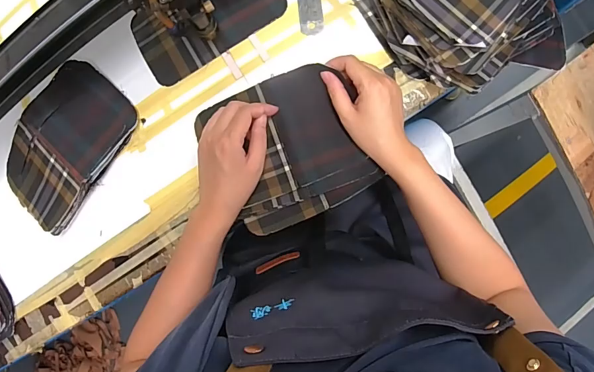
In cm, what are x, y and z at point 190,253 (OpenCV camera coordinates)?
(-11.9, 7.7, 44.1)

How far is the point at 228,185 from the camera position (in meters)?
0.435

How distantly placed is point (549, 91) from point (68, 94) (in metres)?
0.656

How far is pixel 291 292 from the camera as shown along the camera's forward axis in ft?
1.171

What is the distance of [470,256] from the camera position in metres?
0.415

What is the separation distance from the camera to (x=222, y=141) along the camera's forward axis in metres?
0.426

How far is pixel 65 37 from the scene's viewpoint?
13.53 inches

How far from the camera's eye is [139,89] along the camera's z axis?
1.609ft

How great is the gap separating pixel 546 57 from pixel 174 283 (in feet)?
1.796

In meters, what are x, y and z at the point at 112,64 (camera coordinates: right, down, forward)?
(-0.253, -0.159, 0.496)

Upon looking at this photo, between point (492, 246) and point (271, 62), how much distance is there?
1.122ft

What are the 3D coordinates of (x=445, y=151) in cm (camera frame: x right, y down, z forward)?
(27.9, -6.2, 73.2)

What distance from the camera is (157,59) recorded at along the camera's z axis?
49.0 centimetres

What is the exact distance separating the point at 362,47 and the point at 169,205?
1.013ft

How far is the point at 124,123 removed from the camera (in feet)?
1.531

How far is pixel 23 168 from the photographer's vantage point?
453 mm

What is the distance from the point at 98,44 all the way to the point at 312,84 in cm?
31.3
